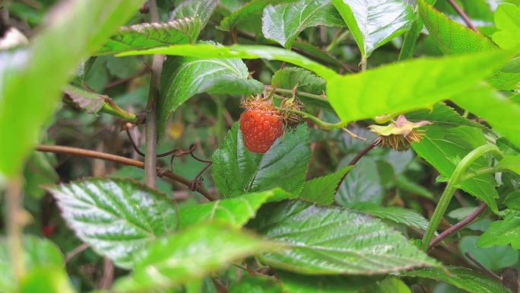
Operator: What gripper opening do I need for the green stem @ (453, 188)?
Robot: About 3mm.
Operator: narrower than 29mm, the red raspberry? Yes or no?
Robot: Yes.
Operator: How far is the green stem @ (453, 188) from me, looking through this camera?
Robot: About 263mm.
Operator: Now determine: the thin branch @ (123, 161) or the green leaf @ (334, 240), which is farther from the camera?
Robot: The thin branch.
